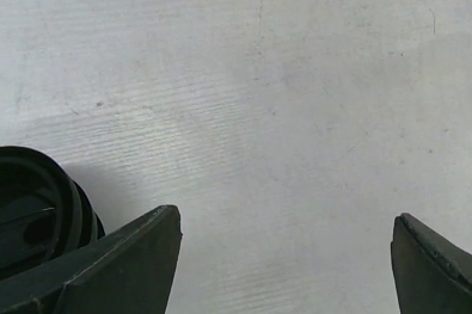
Give the horizontal offset in the image from the fingertips to the black lid located at 4,211. Laterally, the black lid located at 4,211 lies away from the gripper tips by 13.9cm left.
what's the forward distance to the black lid located at 4,211 from the fingertips along the gripper's pointing direction Projected onto the approach axis, the distance from the fingertips to the black lid located at 4,211 comes to 4.2cm.
